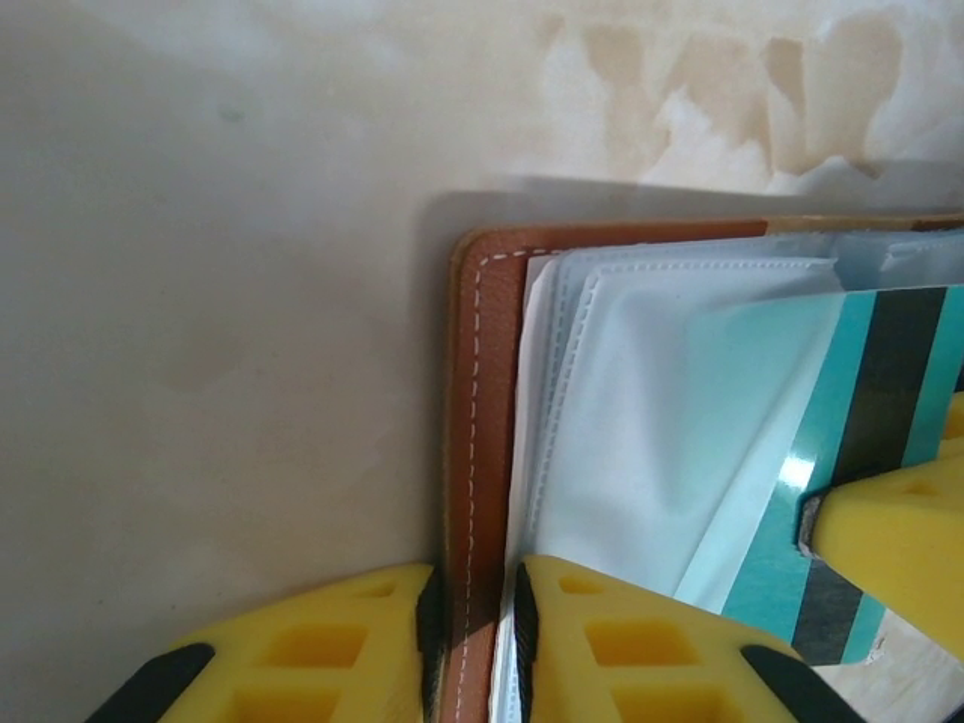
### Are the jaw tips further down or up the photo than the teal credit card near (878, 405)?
down

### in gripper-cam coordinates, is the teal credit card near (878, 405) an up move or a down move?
up

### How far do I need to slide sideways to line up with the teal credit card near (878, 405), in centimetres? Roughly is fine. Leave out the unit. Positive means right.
7

